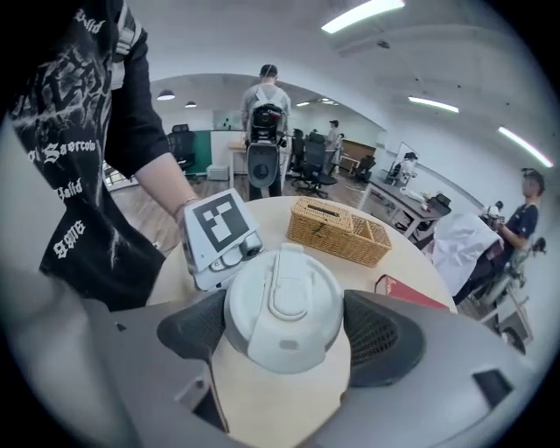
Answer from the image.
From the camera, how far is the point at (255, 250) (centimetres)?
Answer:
Approximately 16.5 centimetres.
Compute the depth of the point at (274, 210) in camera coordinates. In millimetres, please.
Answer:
Estimated at 537 millimetres.
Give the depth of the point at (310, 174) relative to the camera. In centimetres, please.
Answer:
About 224.2 centimetres from the camera.
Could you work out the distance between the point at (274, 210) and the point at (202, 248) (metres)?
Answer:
roughly 0.429 metres
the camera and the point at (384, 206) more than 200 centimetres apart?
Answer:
yep
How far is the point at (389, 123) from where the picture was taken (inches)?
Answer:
About 120.9 inches.
